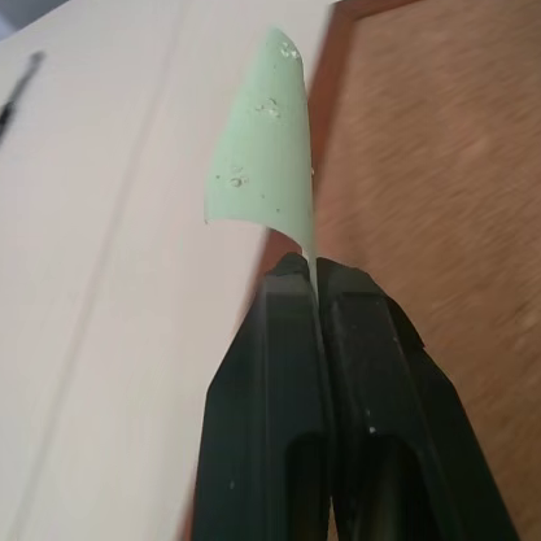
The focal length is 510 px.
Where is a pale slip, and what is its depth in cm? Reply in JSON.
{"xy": [262, 139], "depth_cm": 11.1}
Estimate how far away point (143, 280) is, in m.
0.240
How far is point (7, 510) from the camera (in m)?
0.207
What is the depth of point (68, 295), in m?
0.266
